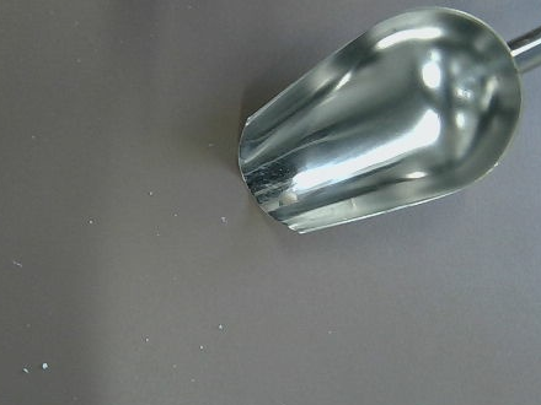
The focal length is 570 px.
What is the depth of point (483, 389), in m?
0.346
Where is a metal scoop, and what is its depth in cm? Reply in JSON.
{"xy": [379, 120], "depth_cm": 30.4}
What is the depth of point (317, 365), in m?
0.336
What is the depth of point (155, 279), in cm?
32.5
